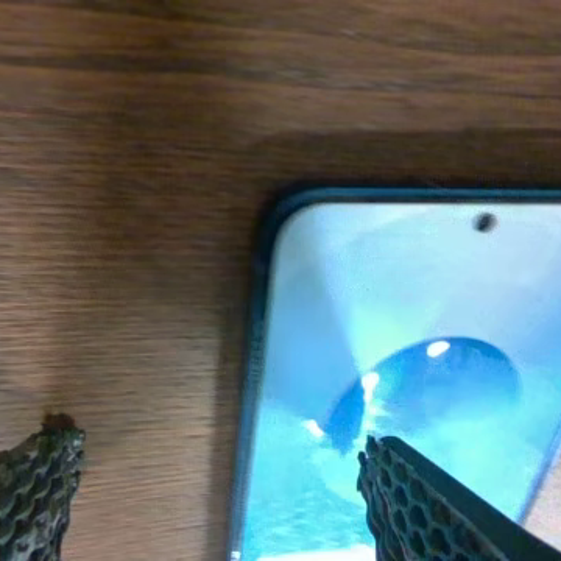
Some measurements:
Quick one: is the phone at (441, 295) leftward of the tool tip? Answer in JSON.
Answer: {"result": false}
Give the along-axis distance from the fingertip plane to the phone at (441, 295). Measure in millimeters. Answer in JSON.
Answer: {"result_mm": 7}
